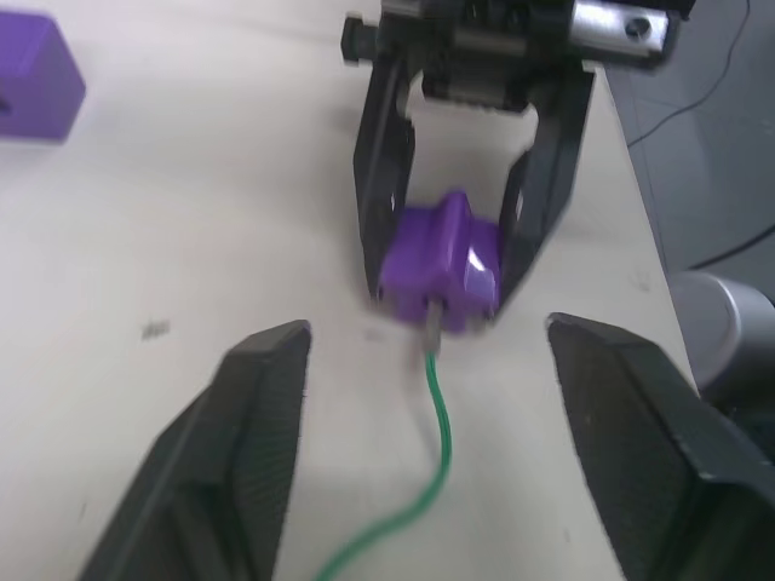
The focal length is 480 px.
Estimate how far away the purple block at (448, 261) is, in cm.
13.1
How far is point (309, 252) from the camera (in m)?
0.151
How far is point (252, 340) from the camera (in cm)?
8.1
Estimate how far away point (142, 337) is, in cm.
13.0
